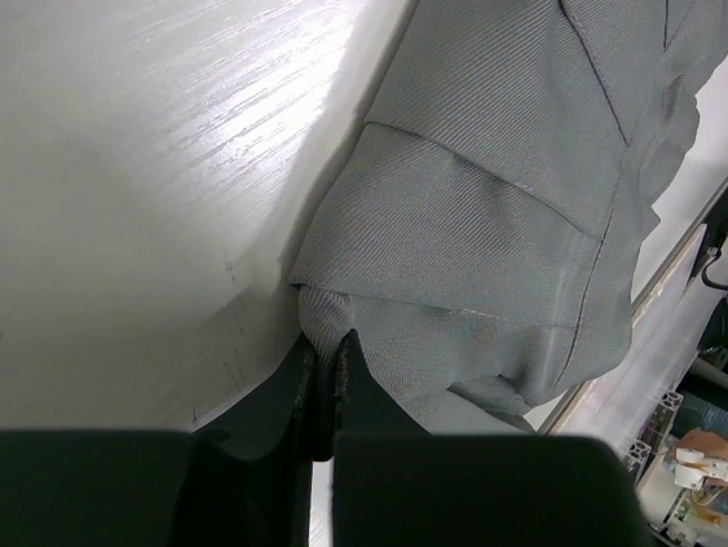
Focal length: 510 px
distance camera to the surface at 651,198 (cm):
28.9
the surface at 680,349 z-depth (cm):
79.3
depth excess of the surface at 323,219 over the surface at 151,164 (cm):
3.4
